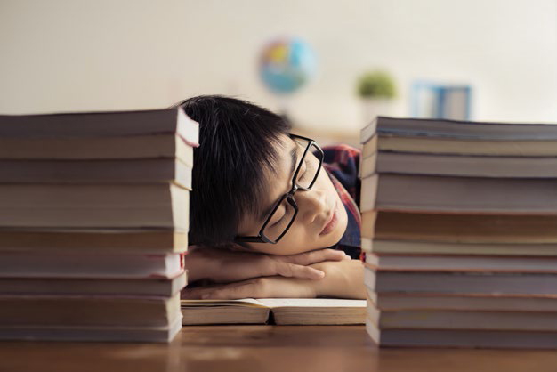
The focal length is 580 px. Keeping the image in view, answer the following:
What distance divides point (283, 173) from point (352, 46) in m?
2.96

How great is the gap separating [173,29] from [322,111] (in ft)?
3.46

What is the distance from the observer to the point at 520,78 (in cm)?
386

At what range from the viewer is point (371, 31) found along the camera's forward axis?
3.72 m

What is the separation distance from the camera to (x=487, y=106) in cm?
385

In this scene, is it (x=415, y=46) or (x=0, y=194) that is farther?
(x=415, y=46)

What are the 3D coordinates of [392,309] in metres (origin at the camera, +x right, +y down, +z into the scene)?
(0.11, 0.12, 0.55)

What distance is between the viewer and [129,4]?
3.54 m

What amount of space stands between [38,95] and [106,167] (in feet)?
10.8

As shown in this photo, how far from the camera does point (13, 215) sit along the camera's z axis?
54cm

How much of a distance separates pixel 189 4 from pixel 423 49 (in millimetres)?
1505

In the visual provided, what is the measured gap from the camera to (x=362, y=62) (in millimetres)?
3713

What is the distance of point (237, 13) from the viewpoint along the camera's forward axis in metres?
3.62

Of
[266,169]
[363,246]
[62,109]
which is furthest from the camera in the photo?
[62,109]

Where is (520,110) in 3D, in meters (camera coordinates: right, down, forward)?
(1.60, -0.50, 3.87)

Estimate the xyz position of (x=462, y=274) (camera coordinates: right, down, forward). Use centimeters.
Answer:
(17, 8, 55)

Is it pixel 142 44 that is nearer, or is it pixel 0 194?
pixel 0 194

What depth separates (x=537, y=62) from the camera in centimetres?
385

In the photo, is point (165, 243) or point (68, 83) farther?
point (68, 83)

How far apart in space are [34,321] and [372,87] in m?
3.15

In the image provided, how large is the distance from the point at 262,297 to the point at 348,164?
675mm

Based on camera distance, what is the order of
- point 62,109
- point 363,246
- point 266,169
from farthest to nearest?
point 62,109 > point 266,169 > point 363,246

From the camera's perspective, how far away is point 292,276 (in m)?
0.97
